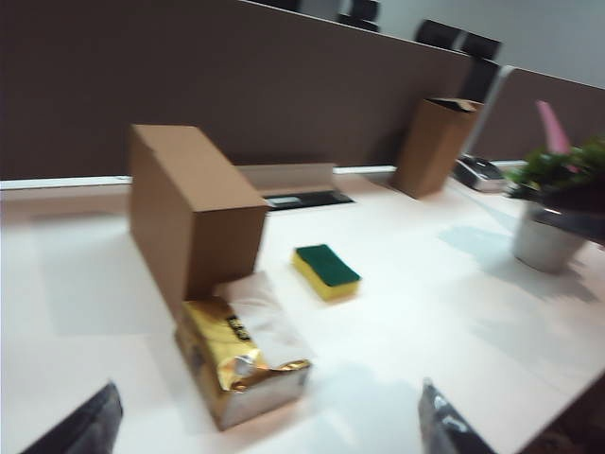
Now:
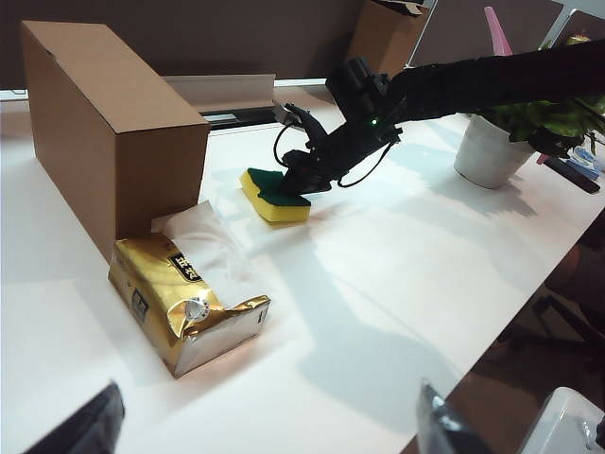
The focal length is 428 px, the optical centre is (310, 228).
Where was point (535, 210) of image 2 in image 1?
[597, 296]
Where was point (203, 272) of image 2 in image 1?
[253, 334]
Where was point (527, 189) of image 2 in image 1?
[589, 275]
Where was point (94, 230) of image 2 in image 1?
[167, 292]
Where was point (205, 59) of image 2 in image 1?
[274, 150]
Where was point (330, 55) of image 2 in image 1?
[387, 145]
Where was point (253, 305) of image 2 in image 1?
[295, 367]
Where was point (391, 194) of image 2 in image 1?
[442, 274]
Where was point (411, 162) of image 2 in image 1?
[465, 244]
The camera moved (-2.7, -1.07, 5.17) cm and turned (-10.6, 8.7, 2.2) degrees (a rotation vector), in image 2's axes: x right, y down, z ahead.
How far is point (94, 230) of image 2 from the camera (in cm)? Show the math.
Match in image 1: (167, 292)
Lens distortion: small
Corrected for the turn = (167, 292) rotated by (10.6, -8.7, -2.2) degrees = (94, 221)
Parallax in y = 221 - 230 = -9 px, too small to triangulate
Depth by eye ≈ 47.1 cm
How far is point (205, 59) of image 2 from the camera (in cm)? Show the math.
Match in image 1: (274, 150)
Lens distortion: small
Corrected for the turn = (274, 150) rotated by (10.6, -8.7, -2.2) degrees = (198, 64)
Parallax in x = 198 - 205 = -7 px, too small to triangulate
Depth by eye ≈ 82.2 cm
